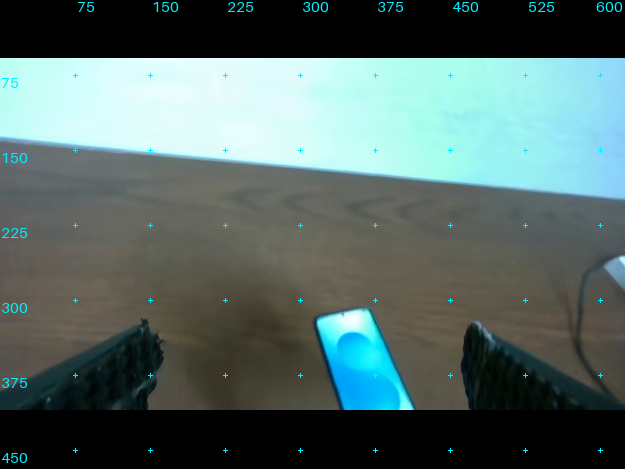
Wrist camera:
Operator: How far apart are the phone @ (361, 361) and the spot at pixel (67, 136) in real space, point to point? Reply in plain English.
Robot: Around 58.1 cm.
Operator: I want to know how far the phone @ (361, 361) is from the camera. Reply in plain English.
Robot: Approximately 35.7 cm.
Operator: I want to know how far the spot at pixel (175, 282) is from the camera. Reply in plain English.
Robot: I'd estimate 39.4 cm.
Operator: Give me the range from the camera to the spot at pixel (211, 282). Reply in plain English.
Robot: That's 40.2 cm.
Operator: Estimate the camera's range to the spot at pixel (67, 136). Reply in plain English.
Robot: Somewhere near 52.2 cm.
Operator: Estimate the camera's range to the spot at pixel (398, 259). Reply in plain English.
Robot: It's about 48.6 cm away.
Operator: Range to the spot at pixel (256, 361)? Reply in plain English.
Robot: 34.4 cm from the camera.
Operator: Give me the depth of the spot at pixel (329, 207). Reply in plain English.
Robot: About 54.2 cm from the camera.
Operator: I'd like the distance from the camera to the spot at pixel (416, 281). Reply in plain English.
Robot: Its depth is about 46.2 cm.
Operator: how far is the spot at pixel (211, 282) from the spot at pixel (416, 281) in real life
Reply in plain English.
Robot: Best guess: 28.6 cm.
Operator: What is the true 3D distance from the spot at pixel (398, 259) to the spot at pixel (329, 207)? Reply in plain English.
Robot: Straight line: 14.4 cm.
